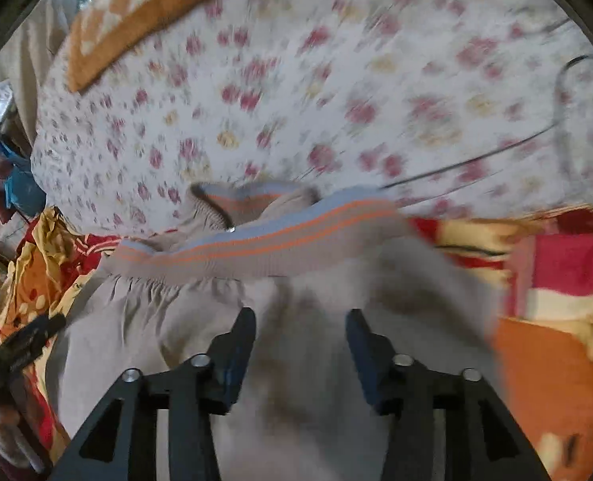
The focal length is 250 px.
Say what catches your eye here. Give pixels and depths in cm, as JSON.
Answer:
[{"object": "striped hem", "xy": [274, 241], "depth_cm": 17.7}]

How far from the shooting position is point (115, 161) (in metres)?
0.312

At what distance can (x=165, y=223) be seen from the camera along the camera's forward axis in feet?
1.057

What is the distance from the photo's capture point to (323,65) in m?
0.201

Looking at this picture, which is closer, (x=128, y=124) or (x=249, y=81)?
(x=249, y=81)

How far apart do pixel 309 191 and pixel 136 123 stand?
28.9 centimetres

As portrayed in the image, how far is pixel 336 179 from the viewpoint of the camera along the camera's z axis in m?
0.231

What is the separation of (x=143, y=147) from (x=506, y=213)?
46.5 centimetres

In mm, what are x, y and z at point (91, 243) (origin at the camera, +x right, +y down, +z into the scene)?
(-439, 0, 389)

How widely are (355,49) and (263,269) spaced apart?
23.3cm

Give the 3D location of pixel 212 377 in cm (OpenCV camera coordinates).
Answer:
(-2.7, 4.4, 6.7)

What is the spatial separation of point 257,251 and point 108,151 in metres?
0.370

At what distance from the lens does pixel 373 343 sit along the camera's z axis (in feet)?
0.269

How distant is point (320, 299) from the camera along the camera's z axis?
0.456 feet

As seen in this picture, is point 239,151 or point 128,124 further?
point 128,124

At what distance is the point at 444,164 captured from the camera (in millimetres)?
195

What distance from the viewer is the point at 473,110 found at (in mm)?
164

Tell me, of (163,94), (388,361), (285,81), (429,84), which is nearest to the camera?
(388,361)
